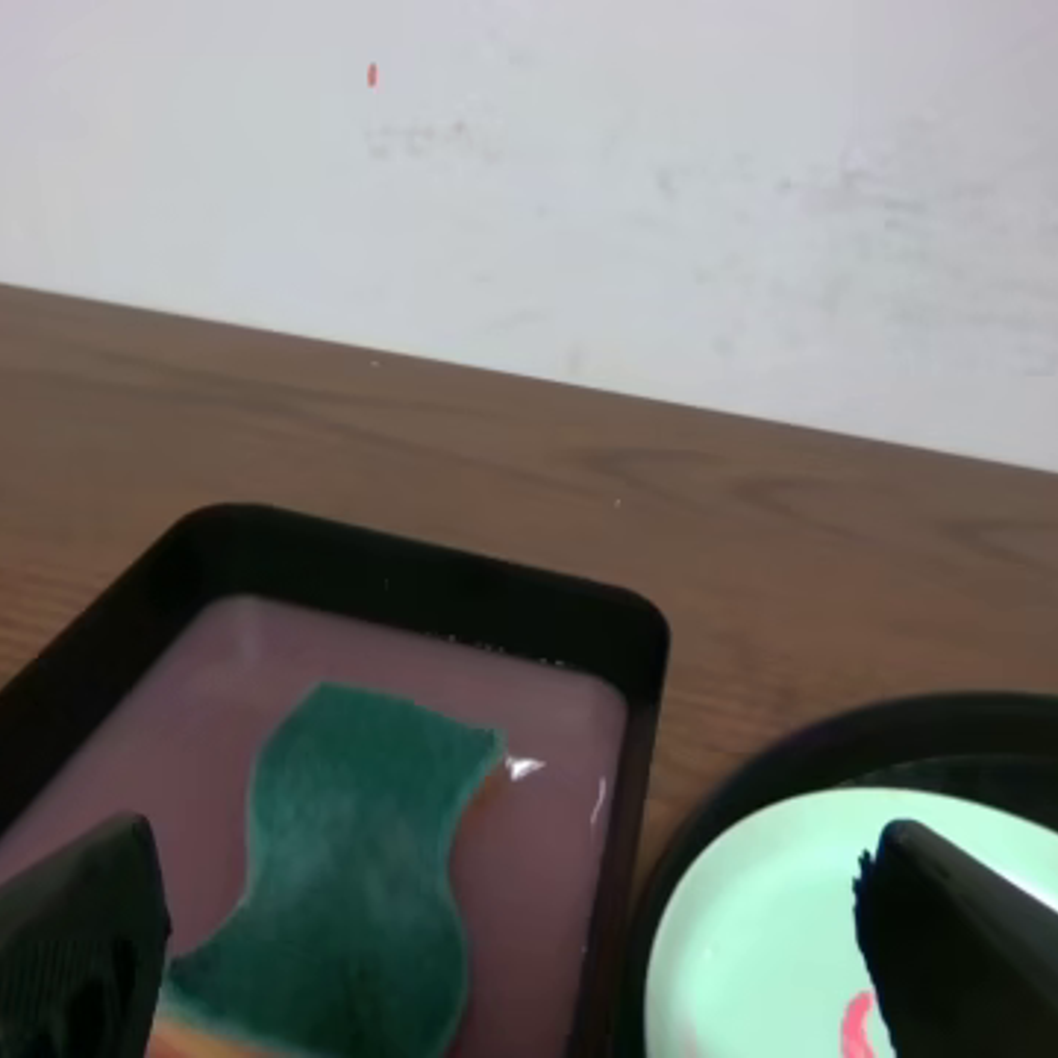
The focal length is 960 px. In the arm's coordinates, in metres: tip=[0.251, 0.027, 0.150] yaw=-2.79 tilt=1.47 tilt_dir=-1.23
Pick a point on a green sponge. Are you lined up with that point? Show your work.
Green sponge: pixel (327, 971)
Spot straight below the gripper: below the image
Error right in the image: about -0.027 m
Error up in the image: about 0.074 m
Image right, in the arm's axes = (cos(yaw), sin(yaw)) = (cos(-2.79), sin(-2.79)) = (-0.939, -0.344)
Image up, in the arm's axes = (-sin(yaw), cos(yaw)) = (0.344, -0.939)
Move = error right * image right + error up * image up = -0.027 * (-0.939, -0.344) + 0.074 * (0.344, -0.939) = (0.051, -0.060) m
Target = tip + move = (0.251, 0.027) + (0.051, -0.060) = (0.302, -0.033) m
Distance to move = sqrt(0.051^2 + (-0.060)^2) = 0.079 m
Lined up (within 0.02 m)? 0.079 >= 0.02, so no
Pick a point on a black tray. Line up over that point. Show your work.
Black tray: pixel (551, 618)
Spot straight below the gripper: below the image
Error right in the image: about 0.031 m
Error up in the image: about 0.228 m
Image right, in the arm's axes = (cos(yaw), sin(yaw)) = (cos(-2.79), sin(-2.79)) = (-0.939, -0.344)
Image up, in the arm's axes = (-sin(yaw), cos(yaw)) = (0.344, -0.939)
Move = error right * image right + error up * image up = 0.031 * (-0.939, -0.344) + 0.228 * (0.344, -0.939) = (0.049, -0.225) m
Target = tip + move = (0.251, 0.027) + (0.049, -0.225) = (0.300, -0.198) m
Distance to move = sqrt(0.049^2 + (-0.225)^2) = 0.230 m
Lined up before moving (within 0.02 m)? 0.230 >= 0.02, so no
